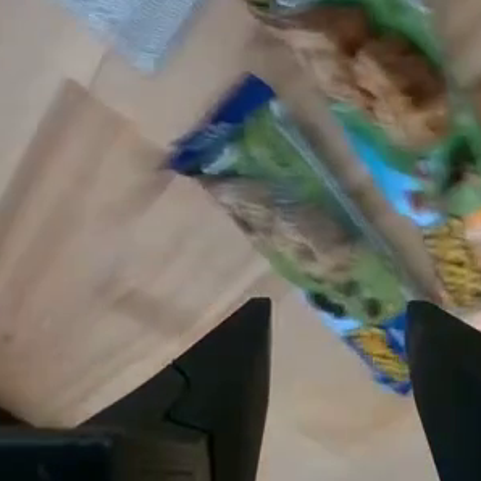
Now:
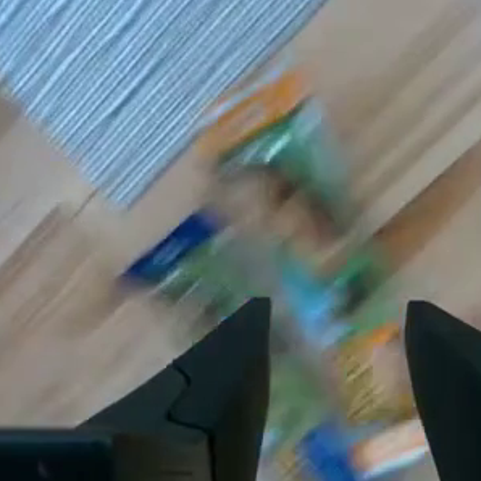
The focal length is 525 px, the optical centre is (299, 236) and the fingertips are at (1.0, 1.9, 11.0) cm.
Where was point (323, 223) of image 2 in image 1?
[409, 78]
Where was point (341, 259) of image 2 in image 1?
[429, 130]
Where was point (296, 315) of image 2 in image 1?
[378, 186]
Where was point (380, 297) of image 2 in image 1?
out of view
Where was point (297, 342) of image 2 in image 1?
[384, 209]
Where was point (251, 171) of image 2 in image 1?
[308, 15]
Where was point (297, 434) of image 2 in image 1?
[379, 323]
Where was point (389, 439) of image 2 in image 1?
out of view
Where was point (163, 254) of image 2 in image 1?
[209, 136]
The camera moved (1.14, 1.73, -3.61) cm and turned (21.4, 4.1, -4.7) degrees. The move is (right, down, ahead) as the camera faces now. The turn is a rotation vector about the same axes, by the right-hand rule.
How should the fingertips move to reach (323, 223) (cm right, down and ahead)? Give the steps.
Match in image 1: (409, 78)
Lens distortion: small
Corrected for the turn = (409, 78) rotated by (-21.4, -4.1, 4.7) degrees = (371, 287)
Parallax in y = 287 - 223 = 64 px
Pixels from centre = 287 - 236 = 51 px
Depth = (focal length * move down - pixels from centre * move ahead) / parallax = (525 * 1.73 - 51 * (-3.61)) / 64 = (908.25 - (-184.11)) / 64 = 1092.36 / 64 = 17.1 cm
Right of the camera = (x - centre x) * depth / focal length = (323 - 299) * 17.1 / 525 = 0.8 cm
Down from the camera = (y - centre y) * depth / focal length = (223 - 236) * 17.1 / 525 = -0.4 cm
From the fingertips = (right, down, depth) - fingertips = (0.8, -0.4, 17.1) - (1.0, 1.9, 11.0) = (-0.2, -2.3, 6.1) cm
Between the fingers? no
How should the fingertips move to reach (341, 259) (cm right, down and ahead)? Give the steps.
Match in image 1: (429, 130)
Lens distortion: small
Corrected for the turn = (429, 130) rotated by (-21.4, -4.1, 4.7) degrees = (389, 338)
Parallax in y = 338 - 259 = 79 px
Pixels from centre = 338 - 236 = 102 px
Depth = (focal length * move down - pixels from centre * move ahead) / parallax = (525 * 1.73 - 102 * (-3.61)) / 79 = (908.25 - (-368.22)) / 79 = 1276.47 / 79 = 16.2 cm
Right of the camera = (x - centre x) * depth / focal length = (341 - 299) * 16.2 / 525 = 1.3 cm
Down from the camera = (y - centre y) * depth / focal length = (259 - 236) * 16.2 / 525 = 0.7 cm
From the fingertips = (right, down, depth) - fingertips = (1.3, 0.7, 16.2) - (1.0, 1.9, 11.0) = (0.3, -1.2, 5.2) cm
Between the fingers? no
